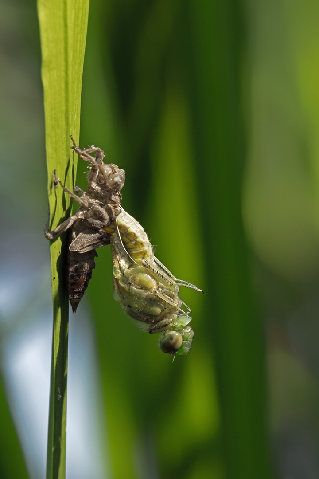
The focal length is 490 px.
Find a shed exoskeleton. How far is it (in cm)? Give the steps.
Location: (89, 218)
Edges: (73, 312), (103, 152)
Apparent size = √((103 - 73)² + (312 - 152)²) = 163 px
True size ≈ 2.4 cm
Depth = focal length · true size / apparent size = 490 · 2.4 / 163 = 7.2 cm
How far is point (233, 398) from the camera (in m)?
0.075
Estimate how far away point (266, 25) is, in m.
0.090
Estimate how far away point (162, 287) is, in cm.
7.9
